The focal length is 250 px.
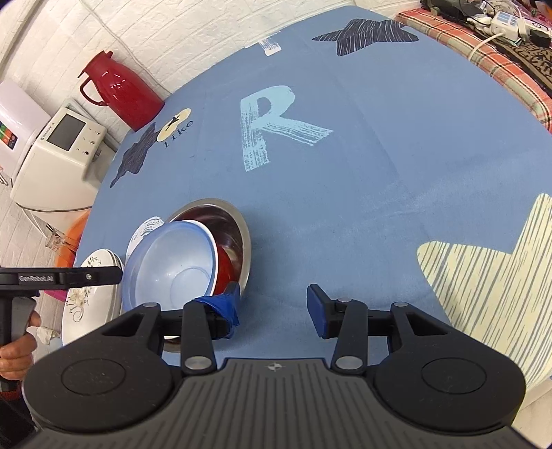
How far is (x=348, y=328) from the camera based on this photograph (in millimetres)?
74

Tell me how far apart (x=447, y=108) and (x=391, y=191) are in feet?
0.44

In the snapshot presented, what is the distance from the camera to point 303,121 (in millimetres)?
314

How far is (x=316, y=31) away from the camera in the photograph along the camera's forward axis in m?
0.49

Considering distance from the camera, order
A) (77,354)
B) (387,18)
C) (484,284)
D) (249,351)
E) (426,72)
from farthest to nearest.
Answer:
(387,18) > (426,72) > (249,351) > (484,284) > (77,354)

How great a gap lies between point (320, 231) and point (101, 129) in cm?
92.1

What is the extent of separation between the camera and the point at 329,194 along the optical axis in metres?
0.24

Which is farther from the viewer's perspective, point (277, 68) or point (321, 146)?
point (277, 68)

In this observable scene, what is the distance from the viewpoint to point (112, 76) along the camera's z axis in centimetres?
55.7

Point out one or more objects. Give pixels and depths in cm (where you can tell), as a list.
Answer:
- red thermos (117, 92): 59.2 cm
- orange basin (74, 238)
- steel bowl (238, 225): 20.7 cm
- white appliance (55, 155)
- blue printed tablecloth (345, 165): 24.8 cm
- translucent blue bowl (172, 262): 23.5 cm

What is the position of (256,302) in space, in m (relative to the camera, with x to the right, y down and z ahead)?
(-0.017, 0.068, 0.221)

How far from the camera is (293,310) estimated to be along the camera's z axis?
20.1 centimetres

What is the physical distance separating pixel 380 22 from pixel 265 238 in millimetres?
522

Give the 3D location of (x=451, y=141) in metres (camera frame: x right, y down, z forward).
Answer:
(0.172, -0.081, 0.200)

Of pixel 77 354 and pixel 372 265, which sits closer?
pixel 77 354

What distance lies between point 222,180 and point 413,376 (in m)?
0.32

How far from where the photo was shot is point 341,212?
22.5cm

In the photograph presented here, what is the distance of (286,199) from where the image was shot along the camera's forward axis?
0.859ft
